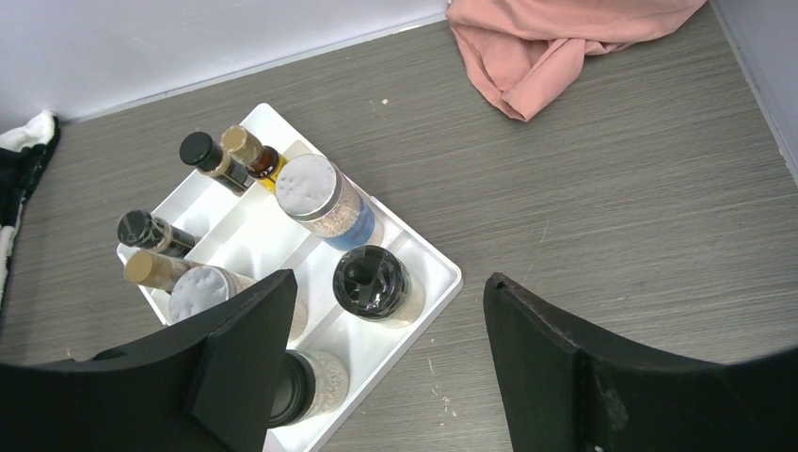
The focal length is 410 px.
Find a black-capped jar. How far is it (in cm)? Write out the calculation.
Pixel: (145, 233)
Edges: (119, 224), (195, 242)
Size in pixels = √((195 − 119)² + (242 − 224)²) = 78 px
Real size ≈ 8.6 cm
Distance = focal length × real size ÷ size in pixels = 410 × 8.6 ÷ 78 = 45.2 cm
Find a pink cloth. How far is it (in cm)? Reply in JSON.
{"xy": [527, 40], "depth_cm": 45.8}
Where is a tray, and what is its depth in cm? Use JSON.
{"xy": [236, 223], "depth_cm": 51.4}
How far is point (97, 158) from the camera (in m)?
0.624
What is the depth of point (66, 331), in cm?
54.0
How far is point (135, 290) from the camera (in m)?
0.534
